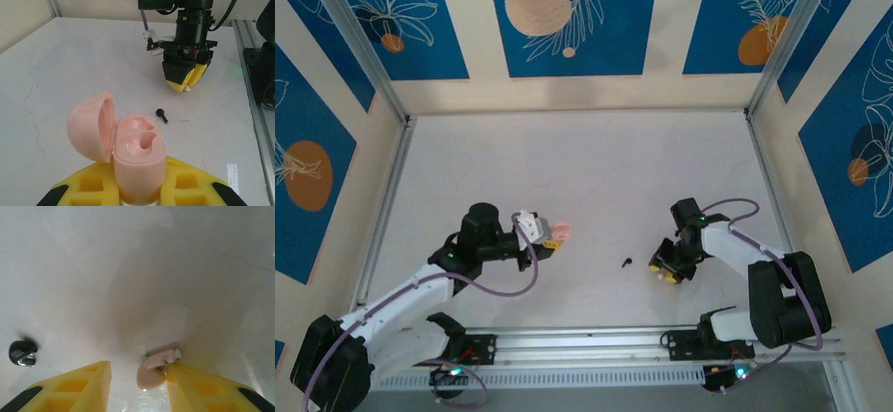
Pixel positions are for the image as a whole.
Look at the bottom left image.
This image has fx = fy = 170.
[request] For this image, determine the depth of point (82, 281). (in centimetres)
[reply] Approximately 7.3 cm
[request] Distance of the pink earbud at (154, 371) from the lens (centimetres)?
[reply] Approximately 8.6 cm
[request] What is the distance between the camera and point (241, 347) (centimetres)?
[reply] Approximately 7.1 cm
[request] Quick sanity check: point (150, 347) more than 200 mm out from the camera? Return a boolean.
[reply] False
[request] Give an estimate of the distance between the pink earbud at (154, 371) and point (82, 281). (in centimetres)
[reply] Approximately 5.6 cm
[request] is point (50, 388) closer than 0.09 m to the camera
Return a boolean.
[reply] True
